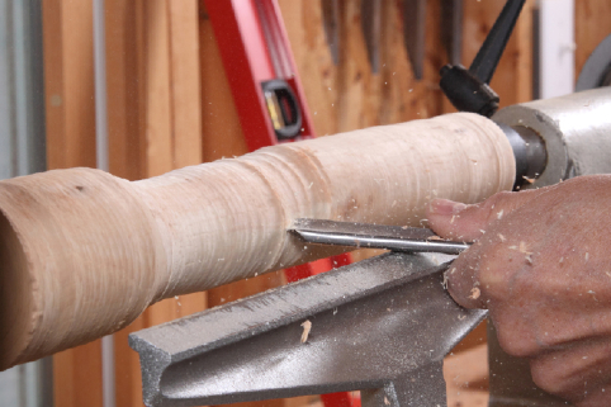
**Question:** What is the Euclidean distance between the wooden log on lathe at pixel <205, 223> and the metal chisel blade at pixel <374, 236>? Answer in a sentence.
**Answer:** That's roughly 3 inches.

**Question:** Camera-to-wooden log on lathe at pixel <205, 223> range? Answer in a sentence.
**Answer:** It's 21 inches away.

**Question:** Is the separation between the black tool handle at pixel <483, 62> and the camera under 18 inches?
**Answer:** nope

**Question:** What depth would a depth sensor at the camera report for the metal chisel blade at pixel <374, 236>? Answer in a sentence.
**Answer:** The depth is 23 inches.

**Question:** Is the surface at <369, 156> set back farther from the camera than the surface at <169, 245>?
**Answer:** yep

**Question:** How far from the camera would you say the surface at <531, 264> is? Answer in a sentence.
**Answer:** The depth is 22 inches.

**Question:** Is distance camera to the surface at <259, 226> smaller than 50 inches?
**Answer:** yep

